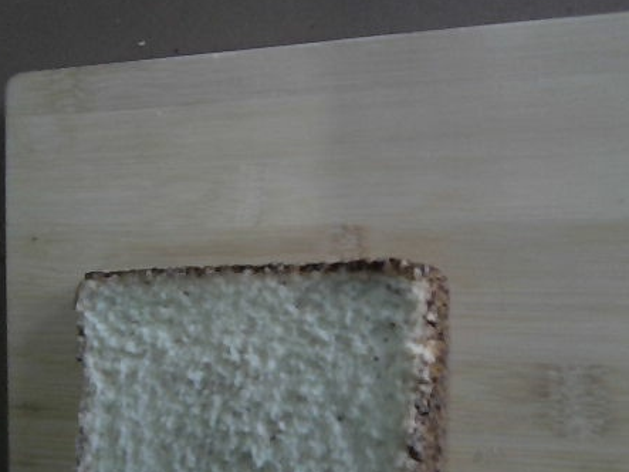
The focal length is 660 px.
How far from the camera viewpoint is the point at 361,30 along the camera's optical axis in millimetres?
204

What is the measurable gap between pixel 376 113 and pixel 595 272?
2.92 inches

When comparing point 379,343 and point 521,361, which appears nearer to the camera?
point 379,343

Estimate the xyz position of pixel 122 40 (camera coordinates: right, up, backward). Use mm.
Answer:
(-64, 65, -226)

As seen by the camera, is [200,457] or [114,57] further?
[114,57]

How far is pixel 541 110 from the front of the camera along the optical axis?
178mm

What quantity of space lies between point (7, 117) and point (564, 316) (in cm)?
18.5

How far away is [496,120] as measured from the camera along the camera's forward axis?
0.595ft

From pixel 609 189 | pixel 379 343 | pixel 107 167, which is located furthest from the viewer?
pixel 107 167

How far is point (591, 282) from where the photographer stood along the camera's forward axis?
0.558 ft

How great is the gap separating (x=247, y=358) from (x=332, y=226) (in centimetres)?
5.1

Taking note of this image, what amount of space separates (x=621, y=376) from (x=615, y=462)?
22mm

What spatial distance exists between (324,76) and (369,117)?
1.9 cm

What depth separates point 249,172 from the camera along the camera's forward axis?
0.651 ft

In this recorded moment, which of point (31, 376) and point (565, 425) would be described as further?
point (31, 376)

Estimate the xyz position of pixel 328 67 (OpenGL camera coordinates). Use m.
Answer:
(0.004, 0.049, -0.196)

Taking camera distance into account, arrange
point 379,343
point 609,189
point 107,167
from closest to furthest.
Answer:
1. point 379,343
2. point 609,189
3. point 107,167

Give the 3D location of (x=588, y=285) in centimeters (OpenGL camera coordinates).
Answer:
(7.2, -1.3, -17.0)

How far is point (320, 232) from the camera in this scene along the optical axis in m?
0.191

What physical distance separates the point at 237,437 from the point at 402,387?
41mm

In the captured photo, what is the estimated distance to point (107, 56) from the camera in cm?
22.7

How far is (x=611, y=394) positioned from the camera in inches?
6.54

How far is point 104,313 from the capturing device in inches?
6.59
